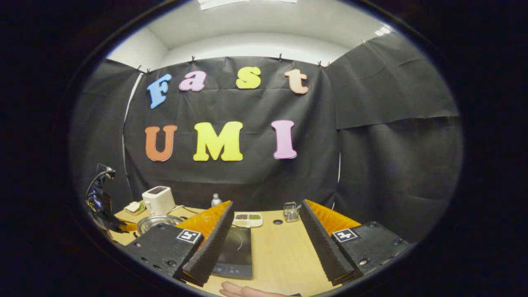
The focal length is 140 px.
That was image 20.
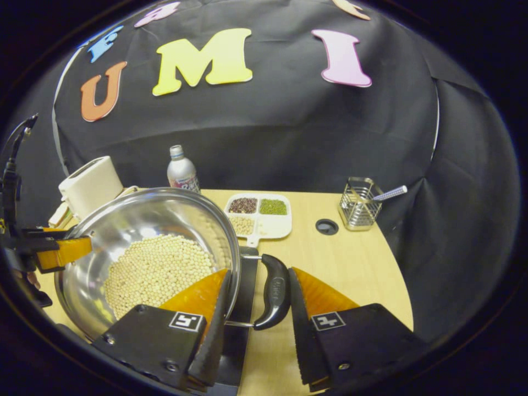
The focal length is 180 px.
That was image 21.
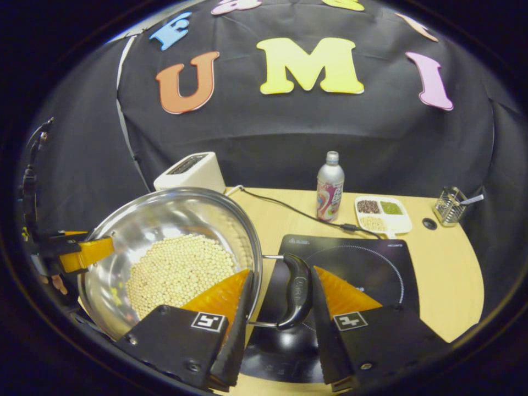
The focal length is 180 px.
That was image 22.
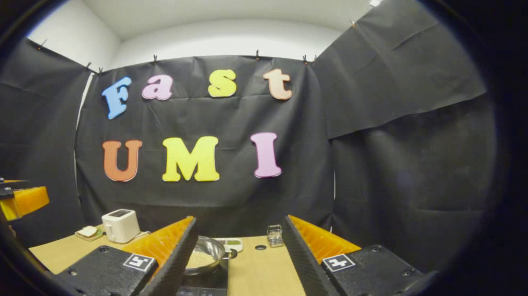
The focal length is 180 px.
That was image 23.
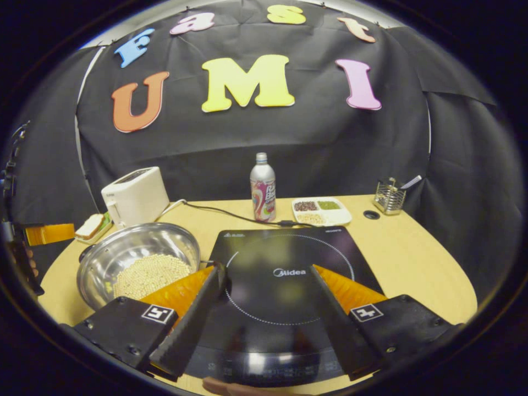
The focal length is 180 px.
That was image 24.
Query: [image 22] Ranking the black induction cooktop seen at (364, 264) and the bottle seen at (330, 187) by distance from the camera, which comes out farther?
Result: The bottle.
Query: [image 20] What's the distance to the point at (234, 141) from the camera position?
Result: Approx. 90.6 centimeters.
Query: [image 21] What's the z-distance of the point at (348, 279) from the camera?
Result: Approx. 25.3 centimeters.
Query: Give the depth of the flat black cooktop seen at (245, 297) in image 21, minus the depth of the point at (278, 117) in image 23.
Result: -91.6 centimeters.
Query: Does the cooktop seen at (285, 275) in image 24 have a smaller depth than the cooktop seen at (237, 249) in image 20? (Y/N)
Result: Y.
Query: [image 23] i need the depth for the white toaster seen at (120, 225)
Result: Approx. 53.0 centimeters.
